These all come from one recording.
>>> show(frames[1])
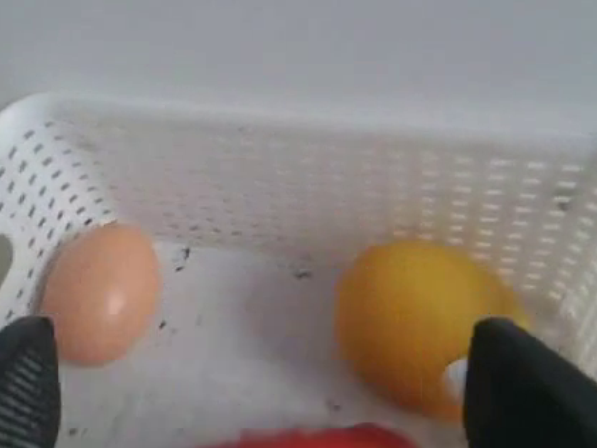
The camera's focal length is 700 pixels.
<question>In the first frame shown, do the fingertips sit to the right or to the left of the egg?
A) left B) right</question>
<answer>B</answer>
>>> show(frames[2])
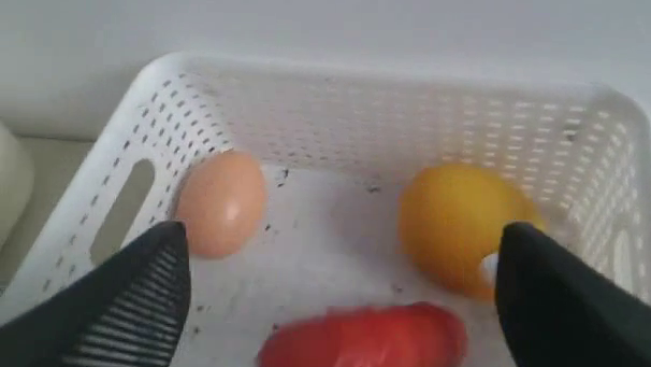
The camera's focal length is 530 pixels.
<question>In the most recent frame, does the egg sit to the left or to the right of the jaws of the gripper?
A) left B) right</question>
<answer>A</answer>
